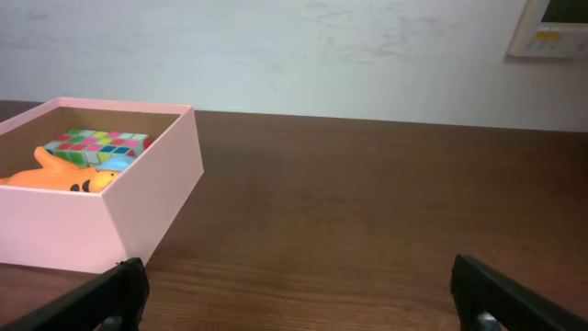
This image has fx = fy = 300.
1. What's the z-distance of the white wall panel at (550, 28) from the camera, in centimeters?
49.7 centimeters
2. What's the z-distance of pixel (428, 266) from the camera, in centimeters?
30.6 centimeters
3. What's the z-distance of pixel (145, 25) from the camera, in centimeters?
55.0 centimeters
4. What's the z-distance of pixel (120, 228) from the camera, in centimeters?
25.3 centimeters
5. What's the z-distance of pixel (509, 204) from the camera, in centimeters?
39.4 centimeters
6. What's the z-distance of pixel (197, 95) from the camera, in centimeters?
61.7 centimeters
